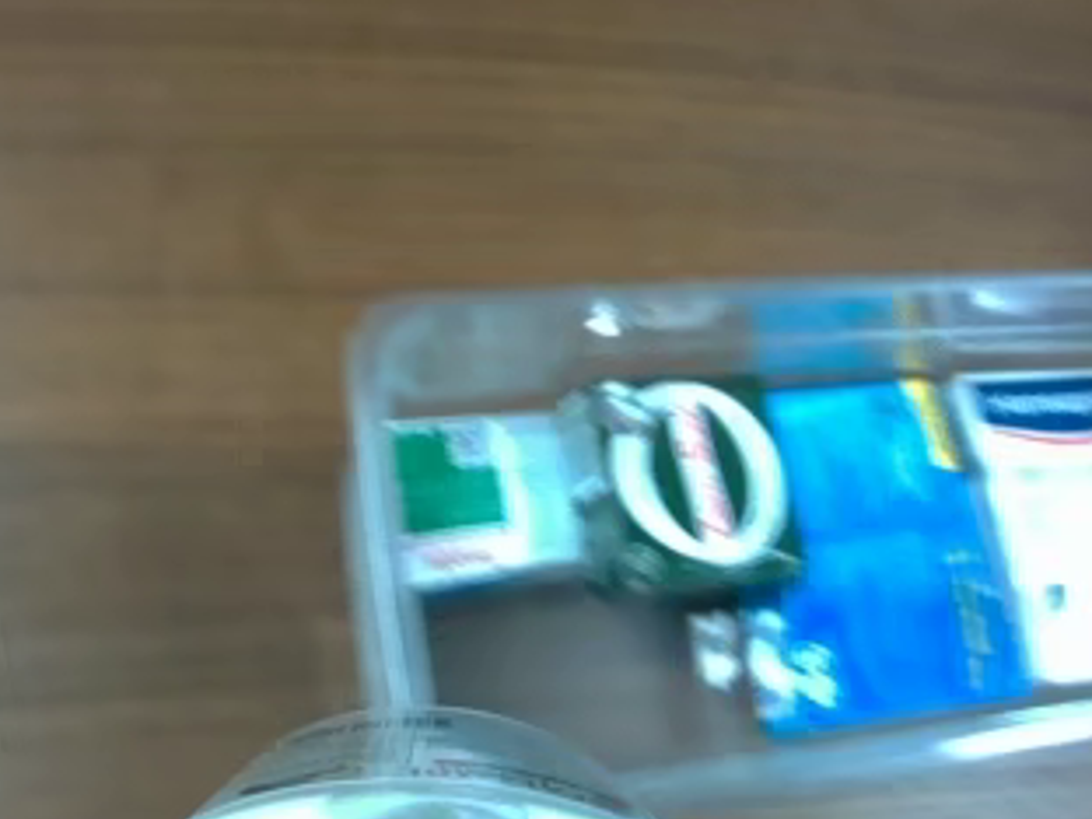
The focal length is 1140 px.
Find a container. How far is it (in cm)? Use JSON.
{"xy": [551, 649], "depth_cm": 37.1}
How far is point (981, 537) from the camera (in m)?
0.370
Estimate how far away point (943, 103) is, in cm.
47.3
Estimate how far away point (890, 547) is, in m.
0.364
